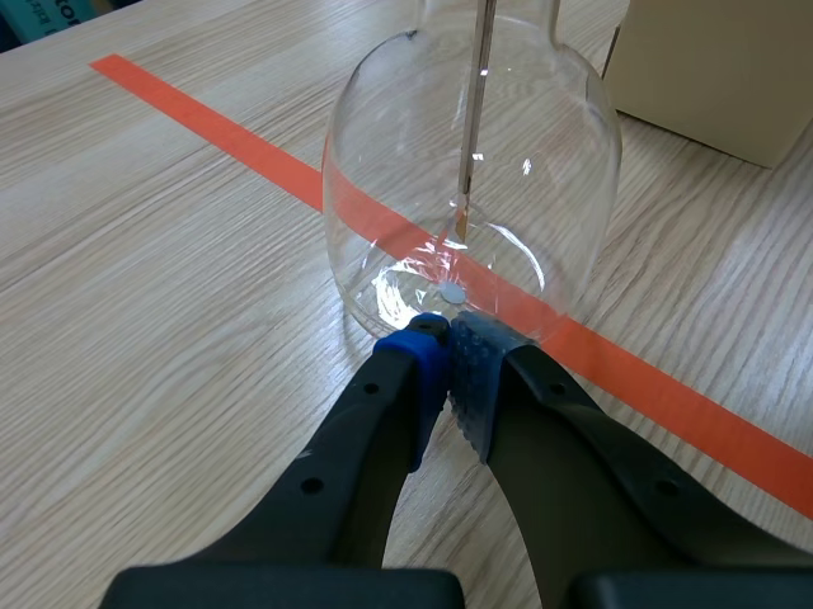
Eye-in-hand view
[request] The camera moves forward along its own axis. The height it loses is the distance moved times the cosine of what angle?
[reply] roughly 37 deg
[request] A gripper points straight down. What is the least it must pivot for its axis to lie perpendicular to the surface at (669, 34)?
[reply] roughly 89 deg
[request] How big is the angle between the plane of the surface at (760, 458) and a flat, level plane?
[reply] roughly 0 deg
